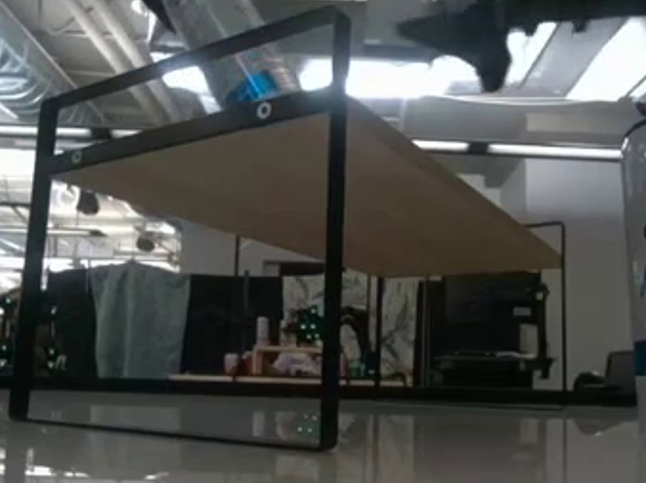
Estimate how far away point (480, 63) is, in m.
0.507
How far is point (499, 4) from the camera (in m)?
0.486
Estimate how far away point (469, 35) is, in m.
0.505
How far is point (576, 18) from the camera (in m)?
0.480
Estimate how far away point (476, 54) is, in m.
0.499
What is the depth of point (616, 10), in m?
0.475
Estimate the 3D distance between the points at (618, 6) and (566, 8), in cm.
4.1
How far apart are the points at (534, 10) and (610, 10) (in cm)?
6.2
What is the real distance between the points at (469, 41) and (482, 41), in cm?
1.4
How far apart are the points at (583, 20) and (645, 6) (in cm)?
4.6
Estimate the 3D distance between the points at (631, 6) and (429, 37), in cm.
15.3
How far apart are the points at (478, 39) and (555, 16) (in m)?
0.061
